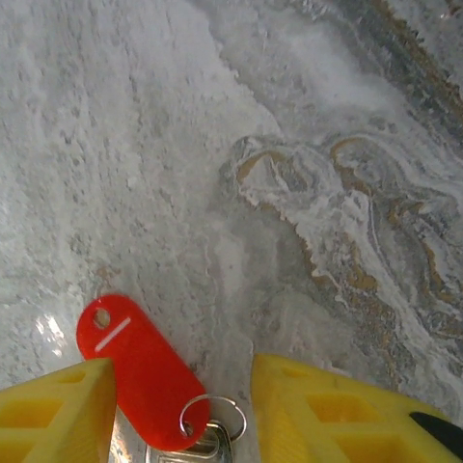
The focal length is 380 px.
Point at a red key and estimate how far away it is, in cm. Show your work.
Position in the image: (155, 385)
Edges: (90, 303), (195, 442)
Apparent size = √((195 - 90)² + (442 - 303)²) = 174 px
Physical size ≈ 4.9 cm
Depth = focal length × physical size / apparent size = 380 × 4.9 / 174 = 10.7 cm
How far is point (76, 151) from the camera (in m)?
0.125
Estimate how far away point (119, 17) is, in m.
0.129
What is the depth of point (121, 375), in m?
0.106
